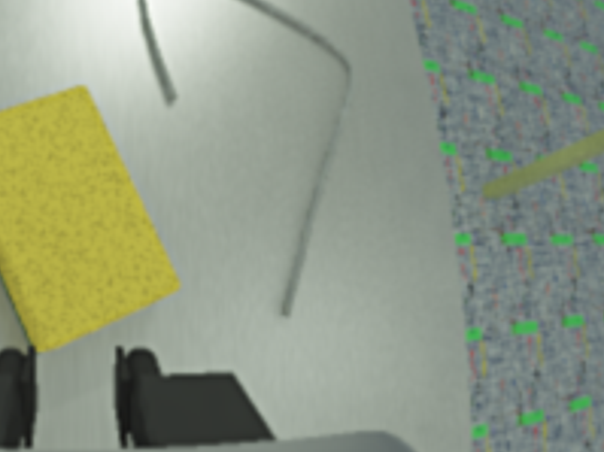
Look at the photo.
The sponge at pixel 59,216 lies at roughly thirty centimetres from the camera.
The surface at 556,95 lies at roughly two hundred two centimetres from the camera.
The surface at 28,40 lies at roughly thirty-four centimetres from the camera.
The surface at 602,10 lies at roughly two hundred forty centimetres from the camera.
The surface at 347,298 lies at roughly forty-one centimetres from the camera.
